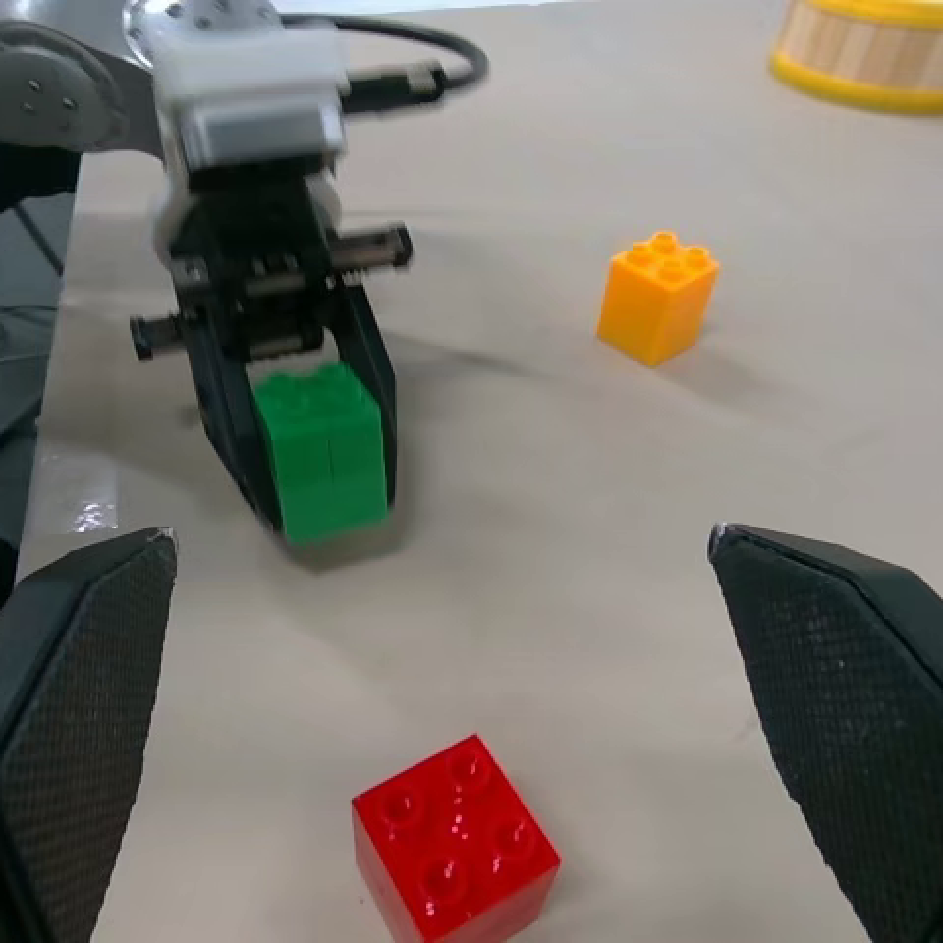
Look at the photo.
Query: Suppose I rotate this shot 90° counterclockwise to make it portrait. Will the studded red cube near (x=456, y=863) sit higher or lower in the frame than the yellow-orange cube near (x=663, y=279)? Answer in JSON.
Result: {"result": "lower"}
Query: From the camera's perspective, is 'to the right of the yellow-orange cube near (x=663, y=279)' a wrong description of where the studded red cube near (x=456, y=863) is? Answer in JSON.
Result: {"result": "yes"}
